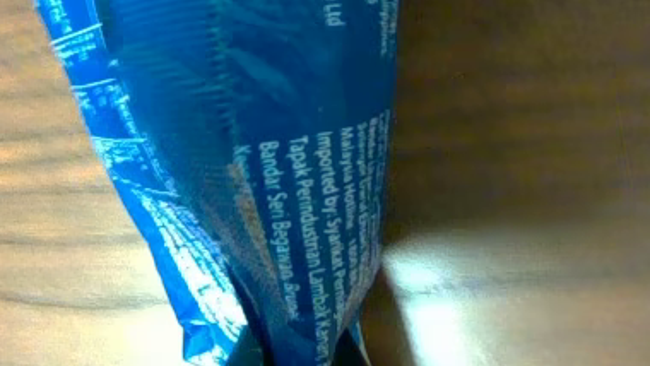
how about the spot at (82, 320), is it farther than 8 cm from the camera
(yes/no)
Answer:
Yes
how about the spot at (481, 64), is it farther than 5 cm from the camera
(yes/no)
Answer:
Yes
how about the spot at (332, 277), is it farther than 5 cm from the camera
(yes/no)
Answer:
Yes
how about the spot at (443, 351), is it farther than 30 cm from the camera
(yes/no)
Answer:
No
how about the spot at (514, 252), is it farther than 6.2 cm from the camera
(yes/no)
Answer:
Yes
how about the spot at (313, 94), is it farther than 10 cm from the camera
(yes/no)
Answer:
No
